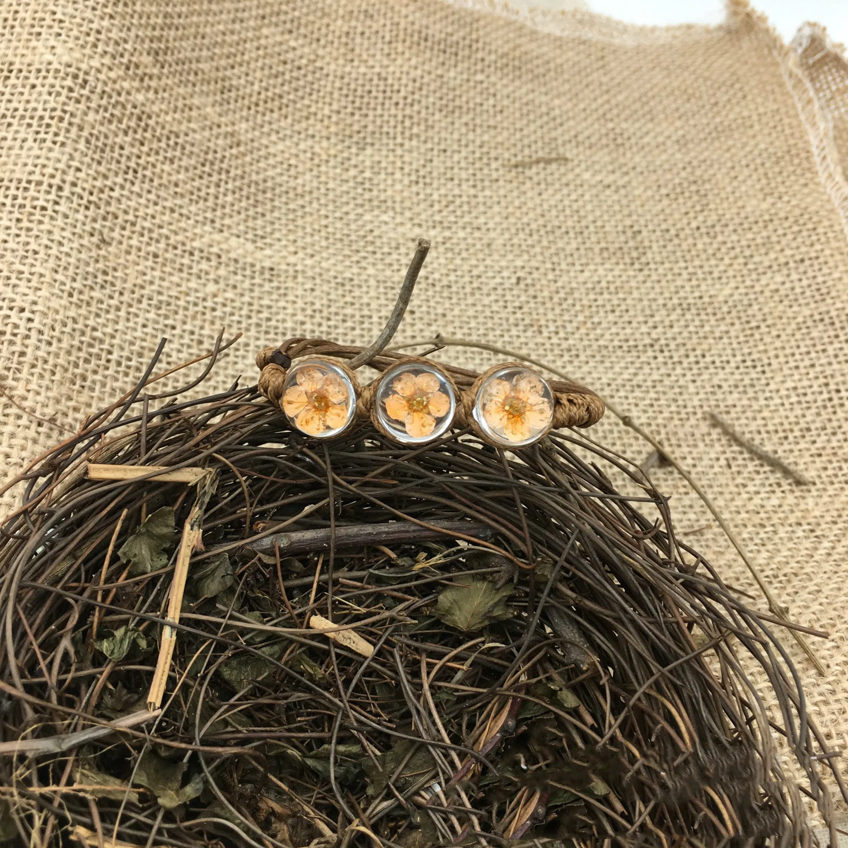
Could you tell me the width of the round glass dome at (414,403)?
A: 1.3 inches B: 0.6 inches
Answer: B
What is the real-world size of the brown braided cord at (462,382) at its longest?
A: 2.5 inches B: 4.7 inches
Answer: A
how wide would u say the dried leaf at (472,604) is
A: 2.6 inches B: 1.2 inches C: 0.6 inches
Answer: C
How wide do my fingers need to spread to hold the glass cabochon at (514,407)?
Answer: 0.6 inches
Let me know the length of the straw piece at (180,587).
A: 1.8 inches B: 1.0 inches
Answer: A
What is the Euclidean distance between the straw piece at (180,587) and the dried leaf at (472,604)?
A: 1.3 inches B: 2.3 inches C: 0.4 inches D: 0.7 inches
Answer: B
